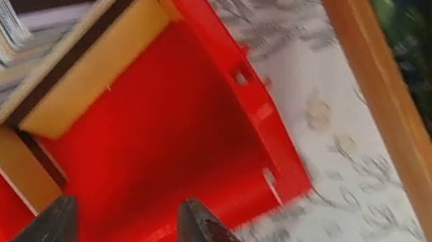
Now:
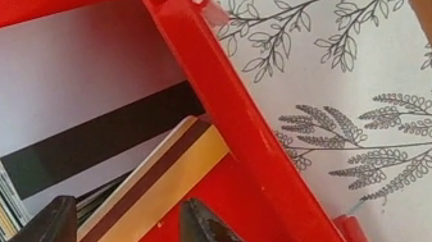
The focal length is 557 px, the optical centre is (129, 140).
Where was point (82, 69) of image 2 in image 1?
out of view
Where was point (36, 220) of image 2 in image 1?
on the gripper
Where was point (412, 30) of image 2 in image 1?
out of view
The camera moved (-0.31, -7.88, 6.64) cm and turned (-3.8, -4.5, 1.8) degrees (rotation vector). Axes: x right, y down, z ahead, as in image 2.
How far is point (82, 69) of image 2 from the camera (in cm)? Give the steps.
In image 1: out of view, so can't triangulate
Depth by eye ≈ 16.6 cm
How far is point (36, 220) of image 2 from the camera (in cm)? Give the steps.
In image 1: it moves with the camera, so can't triangulate
Depth by eye ≈ 12.2 cm
